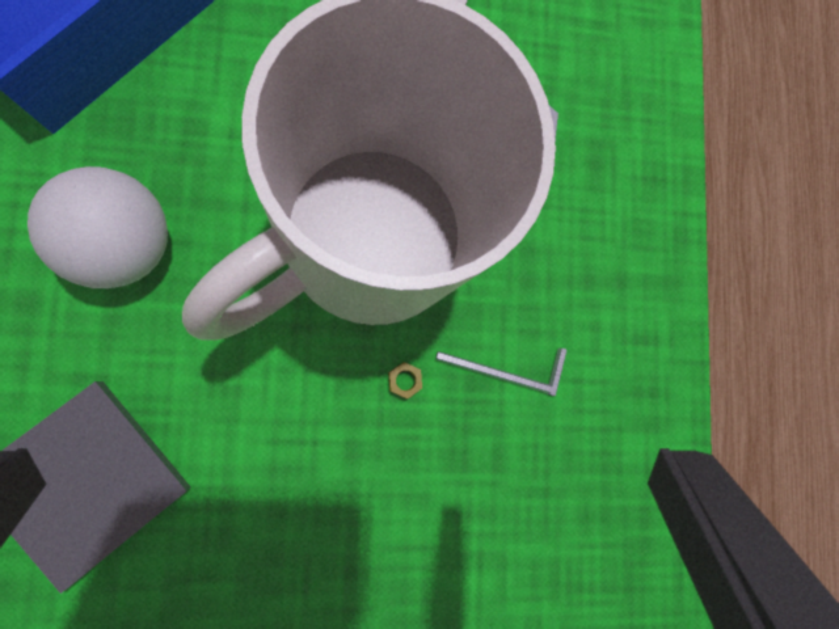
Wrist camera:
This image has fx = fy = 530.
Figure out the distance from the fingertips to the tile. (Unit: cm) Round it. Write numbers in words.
Sixteen centimetres.

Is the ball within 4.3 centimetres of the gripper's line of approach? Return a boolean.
False

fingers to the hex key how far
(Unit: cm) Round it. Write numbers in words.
Fifteen centimetres.

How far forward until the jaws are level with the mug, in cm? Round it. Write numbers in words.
Seventeen centimetres.

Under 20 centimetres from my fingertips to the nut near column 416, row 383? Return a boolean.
True

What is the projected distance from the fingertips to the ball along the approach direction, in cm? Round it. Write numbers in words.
Ten centimetres.

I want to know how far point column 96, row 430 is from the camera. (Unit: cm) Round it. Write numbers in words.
Twenty centimetres.

